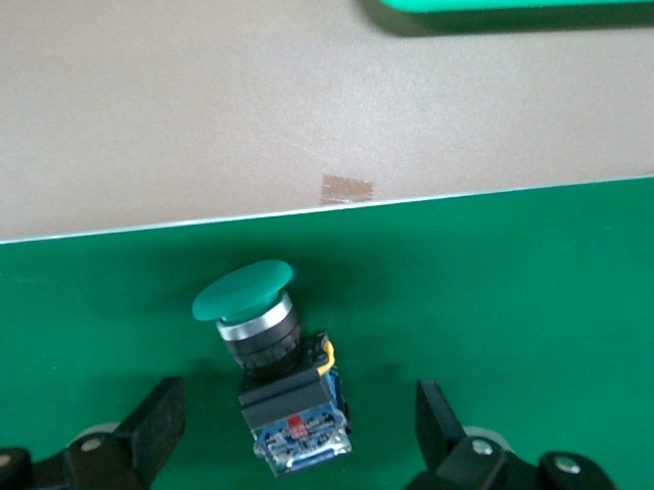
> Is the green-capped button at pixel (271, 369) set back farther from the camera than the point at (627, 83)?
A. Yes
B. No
B
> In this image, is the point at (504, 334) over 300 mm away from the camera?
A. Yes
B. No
B
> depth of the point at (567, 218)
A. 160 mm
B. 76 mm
A
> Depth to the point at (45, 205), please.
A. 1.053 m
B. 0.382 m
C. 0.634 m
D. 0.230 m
D
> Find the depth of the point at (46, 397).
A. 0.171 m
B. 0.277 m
A
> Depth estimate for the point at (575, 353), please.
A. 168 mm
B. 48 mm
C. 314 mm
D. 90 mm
A
